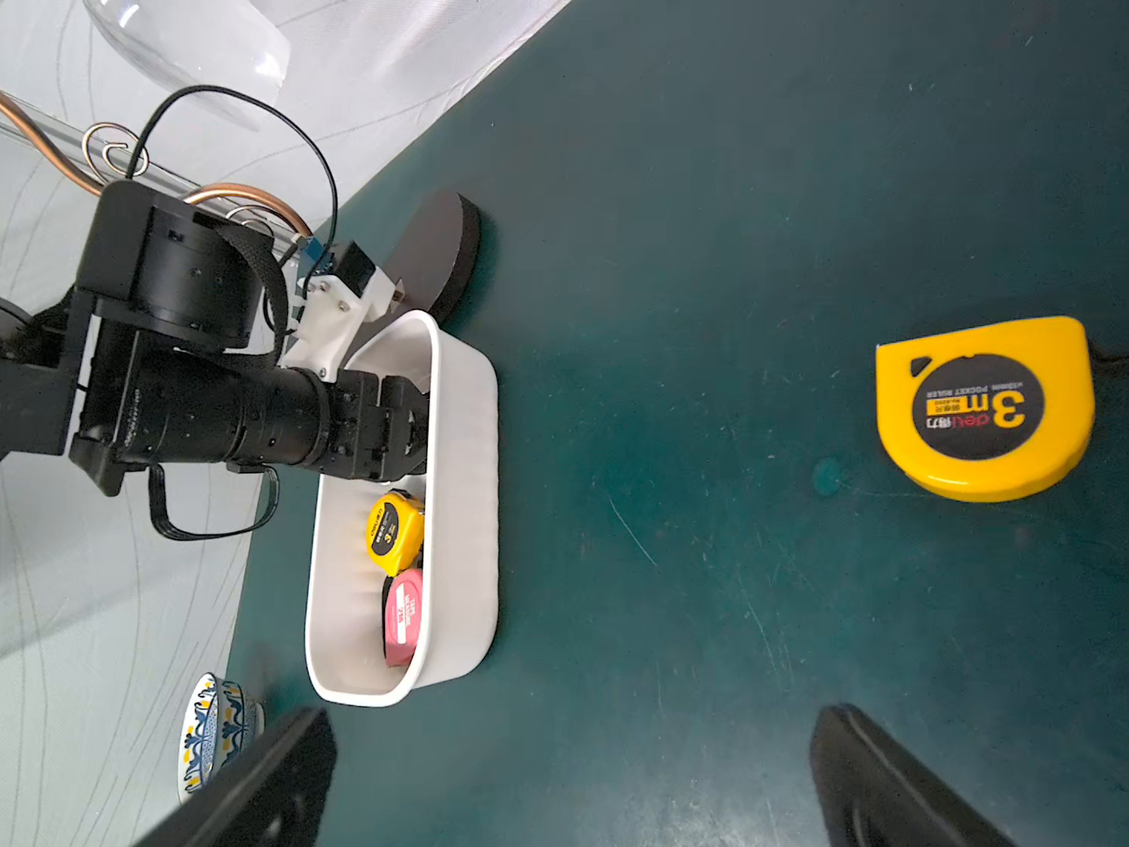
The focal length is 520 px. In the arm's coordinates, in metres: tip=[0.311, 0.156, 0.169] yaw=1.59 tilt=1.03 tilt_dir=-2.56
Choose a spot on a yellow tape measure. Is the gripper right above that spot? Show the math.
Yellow tape measure: pixel (396, 531)
Going straight down, the gripper lands at: (825, 696)
Offset right in the image ≈ -0.292 m
Offset up in the image ≈ 0.099 m
Image right, in the arm's axes = (cos(yaw), sin(yaw)) = (cos(1.59), sin(1.59)) = (-0.019, 1.000)
Image up, in the arm's axes = (-sin(yaw), cos(yaw)) = (-1.000, -0.019)
Move = offset right × image right + offset up × image up = -0.292 × (-0.019, 1.000) + 0.099 × (-1.000, -0.019) = (-0.093, -0.294) m
Target = tip + move = (0.311, 0.156) + (-0.093, -0.294) = (0.218, -0.138) m
Distance to move = √((-0.093)² + (-0.294)²) = 0.308 m
Lined up (within 0.02 m)? 0.308 ≥ 0.02, so no
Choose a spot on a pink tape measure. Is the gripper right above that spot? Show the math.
Pink tape measure: pixel (405, 618)
Going straight down, the gripper lands at: (825, 696)
Offset right in the image ≈ -0.277 m
Offset up in the image ≈ 0.036 m
Image right, in the arm's axes = (cos(yaw), sin(yaw)) = (cos(1.59), sin(1.59)) = (-0.019, 1.000)
Image up, in the arm's axes = (-sin(yaw), cos(yaw)) = (-1.000, -0.019)
Move = offset right × image right + offset up × image up = -0.277 × (-0.019, 1.000) + 0.036 × (-1.000, -0.019) = (-0.031, -0.278) m
Target = tip + move = (0.311, 0.156) + (-0.031, -0.278) = (0.280, -0.122) m
Distance to move = √((-0.031)² + (-0.278)²) = 0.280 m
Lined up (within 0.02 m)? 0.280 ≥ 0.02, so no
